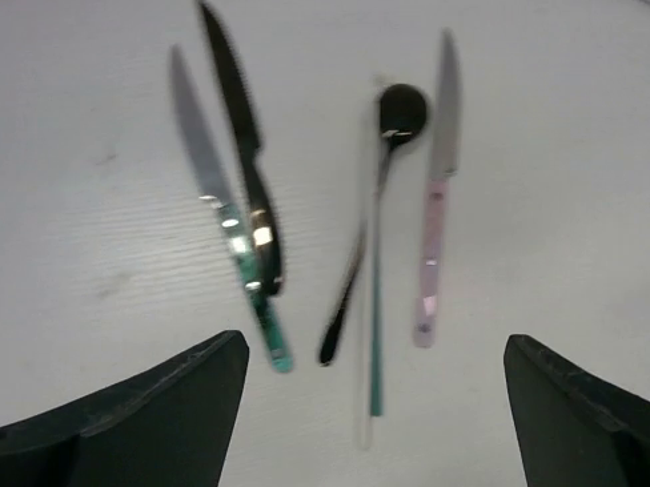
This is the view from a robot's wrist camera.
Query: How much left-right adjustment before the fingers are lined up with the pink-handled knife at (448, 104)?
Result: 4 cm right
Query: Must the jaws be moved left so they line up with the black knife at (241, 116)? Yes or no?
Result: yes
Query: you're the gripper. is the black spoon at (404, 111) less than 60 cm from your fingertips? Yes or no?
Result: yes
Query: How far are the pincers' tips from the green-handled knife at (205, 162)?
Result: 25 cm
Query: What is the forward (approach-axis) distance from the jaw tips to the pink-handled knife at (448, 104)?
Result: 26 cm
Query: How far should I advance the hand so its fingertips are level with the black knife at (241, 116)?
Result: 23 cm
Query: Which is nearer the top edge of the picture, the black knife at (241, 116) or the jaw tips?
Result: the black knife at (241, 116)
